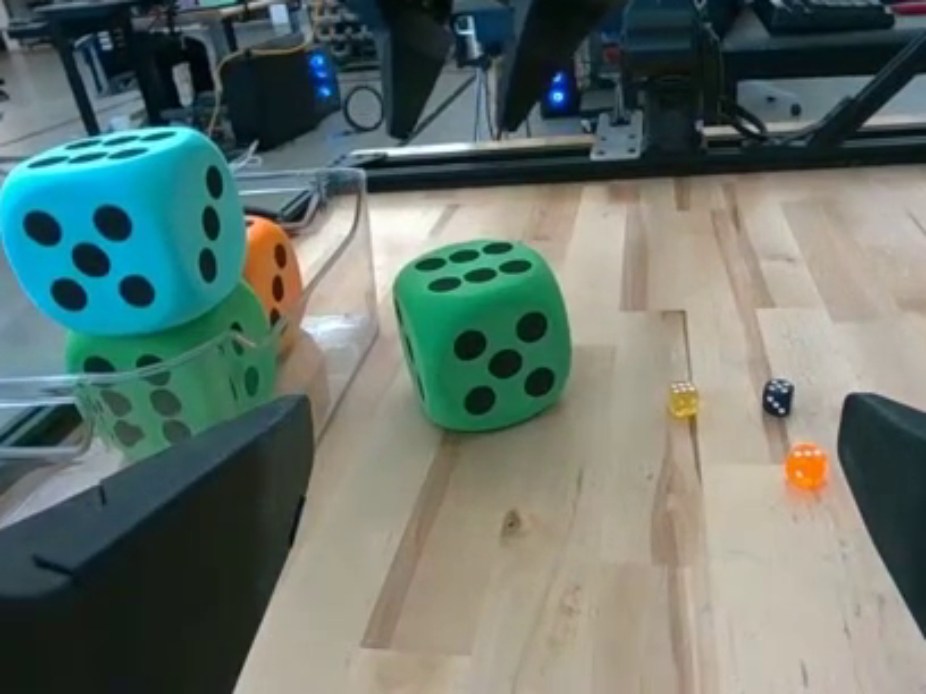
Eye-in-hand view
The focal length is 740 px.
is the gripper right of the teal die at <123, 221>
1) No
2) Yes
2

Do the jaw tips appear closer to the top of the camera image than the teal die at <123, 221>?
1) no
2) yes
1

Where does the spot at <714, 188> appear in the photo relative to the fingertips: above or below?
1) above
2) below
1

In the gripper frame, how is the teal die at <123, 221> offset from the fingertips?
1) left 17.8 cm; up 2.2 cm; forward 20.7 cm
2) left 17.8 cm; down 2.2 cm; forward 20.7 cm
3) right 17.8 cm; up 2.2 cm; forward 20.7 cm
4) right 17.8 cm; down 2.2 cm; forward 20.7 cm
2

